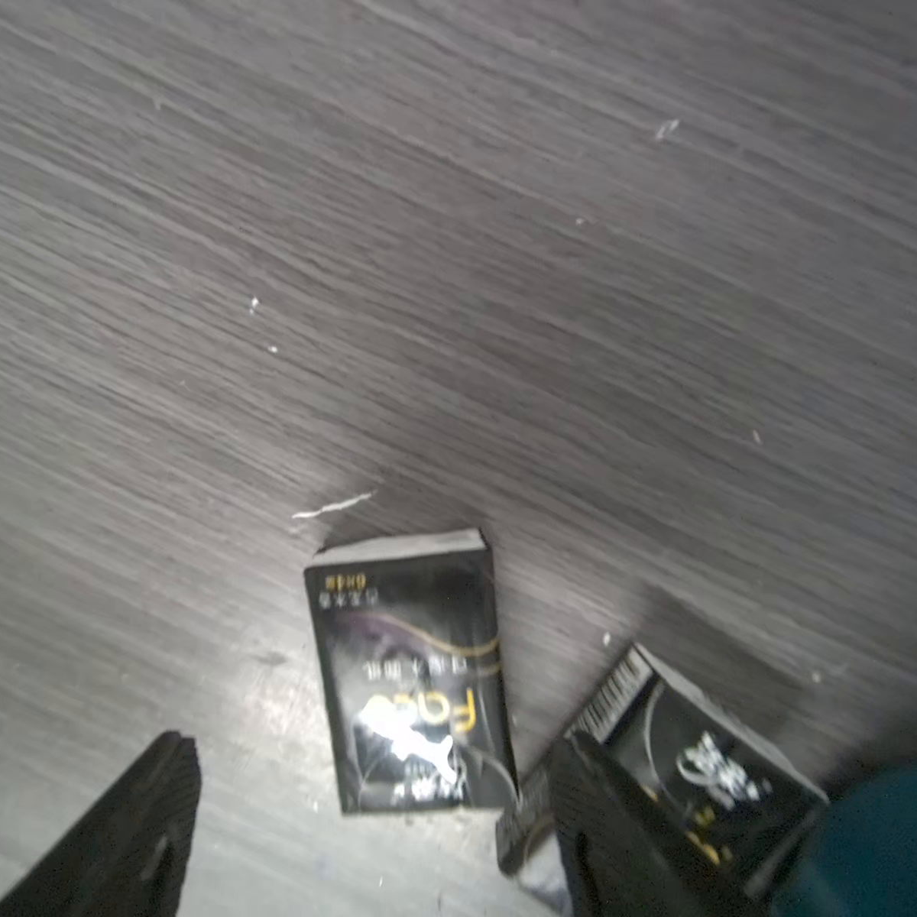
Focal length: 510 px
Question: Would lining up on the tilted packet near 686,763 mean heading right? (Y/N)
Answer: Y

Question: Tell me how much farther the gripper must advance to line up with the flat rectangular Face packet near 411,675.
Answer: Looks like 2.9 centimetres.

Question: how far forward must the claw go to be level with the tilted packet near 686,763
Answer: I'd say 1.8 centimetres.

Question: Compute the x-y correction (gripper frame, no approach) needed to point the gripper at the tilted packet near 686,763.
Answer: It's 7.2 centimetres to the right and 2.7 centimetres down.

